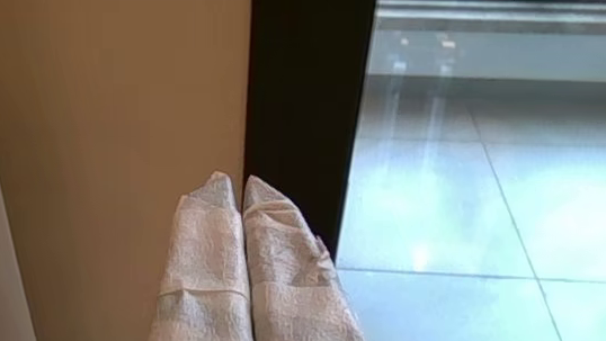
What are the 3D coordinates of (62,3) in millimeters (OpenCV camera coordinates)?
(-181, -125, 544)

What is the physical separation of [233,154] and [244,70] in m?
0.079

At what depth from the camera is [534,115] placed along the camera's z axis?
2300 millimetres

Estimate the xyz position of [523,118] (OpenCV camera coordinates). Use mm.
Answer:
(622, -138, 2288)

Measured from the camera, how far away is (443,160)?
6.805ft

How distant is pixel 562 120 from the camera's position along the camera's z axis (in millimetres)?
2285

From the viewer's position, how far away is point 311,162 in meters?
0.754

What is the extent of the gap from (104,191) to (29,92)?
0.366 feet

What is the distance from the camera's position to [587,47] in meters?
2.324

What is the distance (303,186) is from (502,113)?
164.7cm

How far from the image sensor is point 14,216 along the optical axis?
2.118 ft

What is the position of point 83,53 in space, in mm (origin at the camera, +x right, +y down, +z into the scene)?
(-172, -91, 568)

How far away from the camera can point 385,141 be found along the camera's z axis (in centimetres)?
212.9

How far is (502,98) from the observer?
92.61 inches

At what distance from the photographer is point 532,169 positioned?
2089 millimetres

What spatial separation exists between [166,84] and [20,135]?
0.134 meters

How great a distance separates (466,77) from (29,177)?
1898 millimetres

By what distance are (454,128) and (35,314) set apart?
1660 mm
